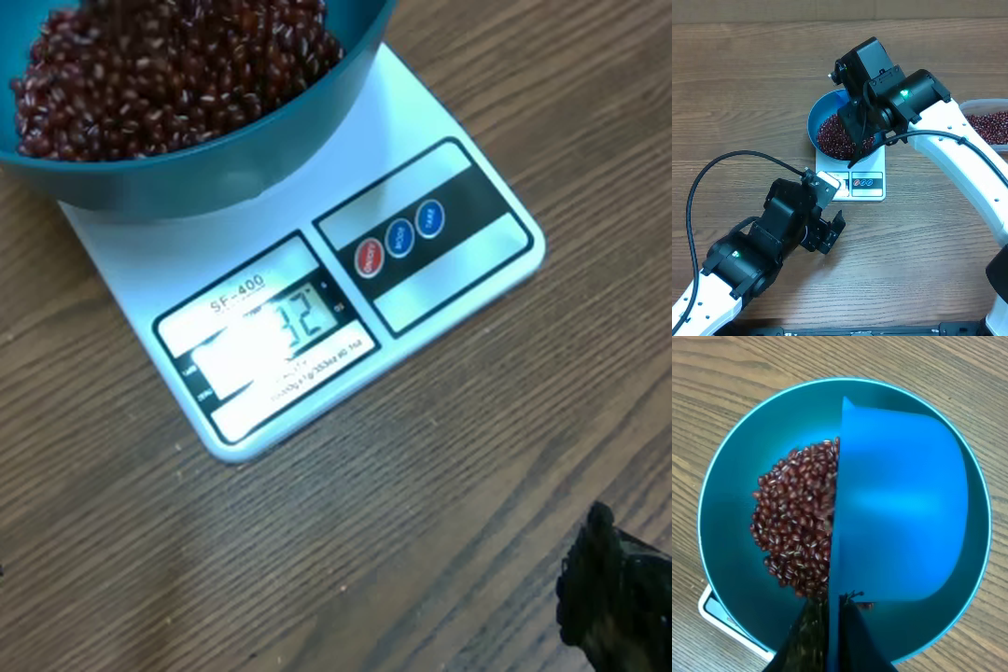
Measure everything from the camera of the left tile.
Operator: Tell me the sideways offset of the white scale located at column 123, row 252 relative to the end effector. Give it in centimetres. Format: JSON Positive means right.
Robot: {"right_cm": -6.5}
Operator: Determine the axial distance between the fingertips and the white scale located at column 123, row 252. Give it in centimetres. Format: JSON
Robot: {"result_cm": 15.8}
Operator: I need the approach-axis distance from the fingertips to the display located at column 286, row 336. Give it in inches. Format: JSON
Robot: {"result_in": 5.2}
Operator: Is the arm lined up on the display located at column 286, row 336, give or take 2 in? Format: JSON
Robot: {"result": true}
